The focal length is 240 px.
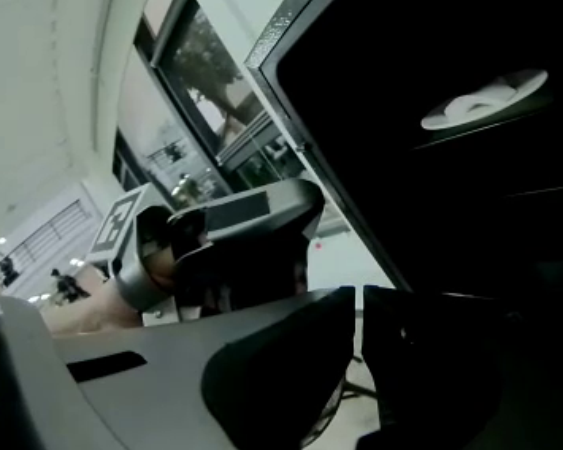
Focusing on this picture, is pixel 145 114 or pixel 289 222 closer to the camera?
pixel 289 222

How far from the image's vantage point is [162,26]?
105.5 cm

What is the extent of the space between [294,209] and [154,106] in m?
1.885

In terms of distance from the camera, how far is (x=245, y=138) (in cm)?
120.5

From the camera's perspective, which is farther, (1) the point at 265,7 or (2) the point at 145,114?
(2) the point at 145,114

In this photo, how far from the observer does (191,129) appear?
1.399 meters

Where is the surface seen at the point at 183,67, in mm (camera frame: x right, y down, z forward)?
(-612, -844, 1197)

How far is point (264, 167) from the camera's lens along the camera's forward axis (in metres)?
1.336

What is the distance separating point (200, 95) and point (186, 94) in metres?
0.132

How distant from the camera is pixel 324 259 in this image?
3.836 ft

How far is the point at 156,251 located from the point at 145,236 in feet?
0.039

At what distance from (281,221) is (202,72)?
1340 millimetres

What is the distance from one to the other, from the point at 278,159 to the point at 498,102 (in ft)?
3.628

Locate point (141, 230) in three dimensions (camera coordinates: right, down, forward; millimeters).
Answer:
(-94, 7, 164)

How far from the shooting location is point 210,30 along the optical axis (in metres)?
0.946

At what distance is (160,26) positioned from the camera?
1.078 meters

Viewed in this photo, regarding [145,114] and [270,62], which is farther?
[145,114]

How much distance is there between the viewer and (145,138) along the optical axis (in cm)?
200.8

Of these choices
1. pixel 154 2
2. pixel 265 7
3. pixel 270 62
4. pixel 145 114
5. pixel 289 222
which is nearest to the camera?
pixel 289 222

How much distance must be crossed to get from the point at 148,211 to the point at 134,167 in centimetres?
290.1

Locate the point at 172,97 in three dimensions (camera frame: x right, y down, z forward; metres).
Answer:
(-0.706, -0.727, 1.341)

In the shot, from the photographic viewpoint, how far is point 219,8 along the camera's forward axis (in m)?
0.529

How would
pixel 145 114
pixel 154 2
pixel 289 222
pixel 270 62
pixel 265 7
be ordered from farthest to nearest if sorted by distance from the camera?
pixel 145 114 > pixel 154 2 > pixel 265 7 > pixel 270 62 > pixel 289 222
